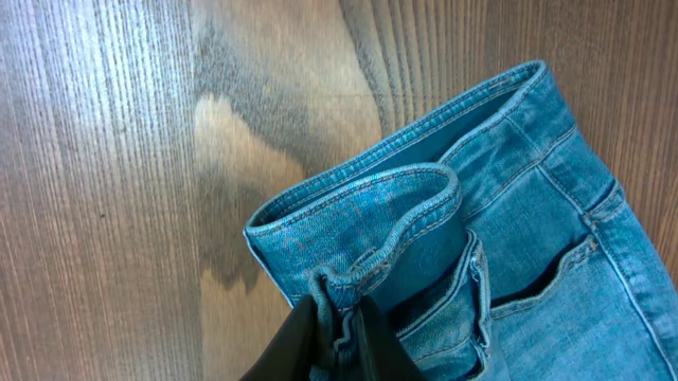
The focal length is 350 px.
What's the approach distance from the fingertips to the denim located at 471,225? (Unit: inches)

~3.6 inches

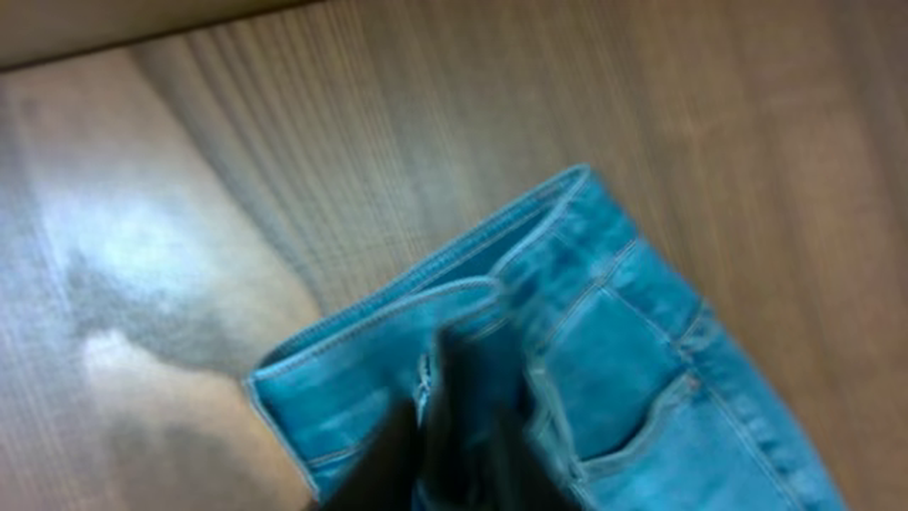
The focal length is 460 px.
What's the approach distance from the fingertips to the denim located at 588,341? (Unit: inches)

~3.7 inches

